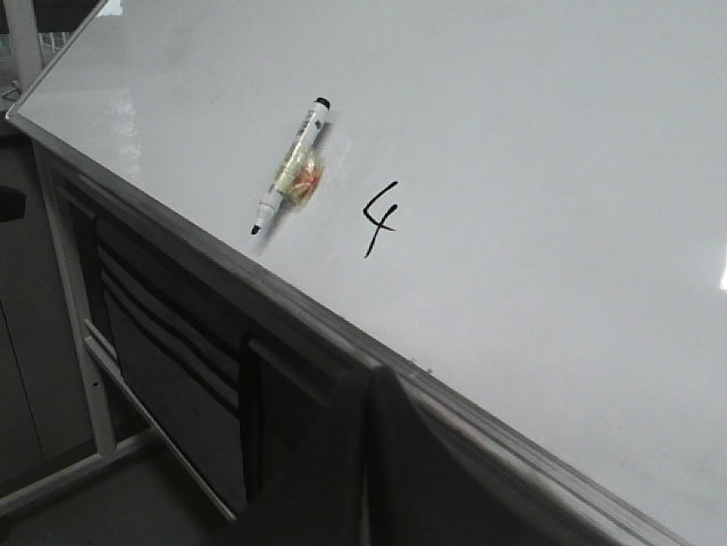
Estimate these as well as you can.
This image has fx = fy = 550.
camera to the spot at pixel [451, 51] distance pls
(in centimetres) Digits only. 44.9
camera to the spot at pixel [172, 418] distance pls
(in centimetres) Digits only. 81.6
camera to the spot at pixel [693, 493] distance pls
(in centimetres) Digits only. 25.0
camera to the spot at pixel [77, 141] distance pls
(in centimetres) Digits only. 69.7
camera to the spot at pixel [397, 40] distance pls
(in centimetres) Digits only. 48.7
camera to the spot at pixel [174, 104] distance pls
(in centimetres) Digits only. 62.3
